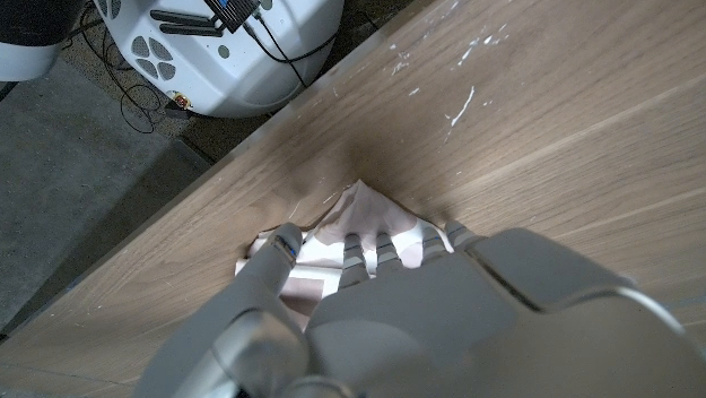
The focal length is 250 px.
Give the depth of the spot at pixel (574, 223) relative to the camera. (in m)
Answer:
0.219 m.
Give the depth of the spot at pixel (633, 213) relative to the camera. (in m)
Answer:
0.211 m.
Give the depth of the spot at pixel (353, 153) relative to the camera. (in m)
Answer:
0.166 m.
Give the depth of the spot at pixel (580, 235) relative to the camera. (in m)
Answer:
0.230 m.
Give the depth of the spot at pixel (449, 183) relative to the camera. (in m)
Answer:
0.186 m.
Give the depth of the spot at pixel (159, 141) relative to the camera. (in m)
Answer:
1.110 m.
